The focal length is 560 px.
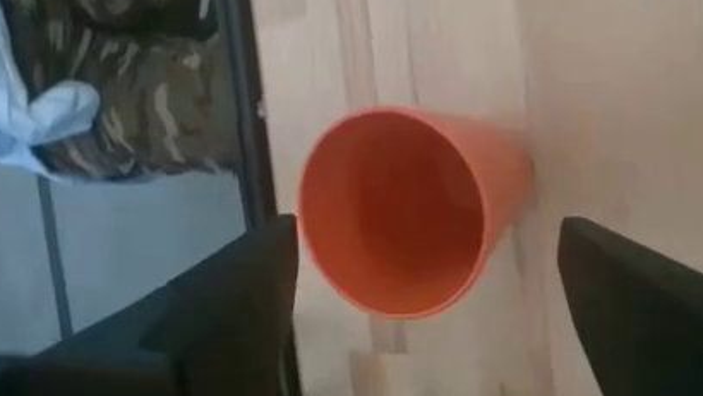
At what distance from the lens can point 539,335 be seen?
1.042ft

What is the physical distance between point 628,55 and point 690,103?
3.7cm

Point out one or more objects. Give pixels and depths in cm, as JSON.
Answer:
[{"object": "cup", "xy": [412, 206], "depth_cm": 30.5}]

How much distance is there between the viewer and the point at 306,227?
23.2 centimetres

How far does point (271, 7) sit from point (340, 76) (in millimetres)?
73

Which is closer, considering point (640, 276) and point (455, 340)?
point (640, 276)

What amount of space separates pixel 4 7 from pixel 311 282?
17.88 inches

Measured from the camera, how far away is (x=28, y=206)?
1655mm

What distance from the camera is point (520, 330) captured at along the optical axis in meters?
0.32

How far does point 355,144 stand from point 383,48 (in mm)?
120

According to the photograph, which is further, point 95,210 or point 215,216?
point 95,210

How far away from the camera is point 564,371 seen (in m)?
0.31

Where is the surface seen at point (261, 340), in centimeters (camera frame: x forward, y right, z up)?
(8.5, -1.3, -2.1)

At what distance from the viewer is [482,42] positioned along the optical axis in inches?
11.92

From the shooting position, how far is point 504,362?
1.092 feet

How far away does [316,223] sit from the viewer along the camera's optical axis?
0.24 metres

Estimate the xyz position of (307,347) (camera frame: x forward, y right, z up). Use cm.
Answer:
(41.4, -3.1, -10.8)
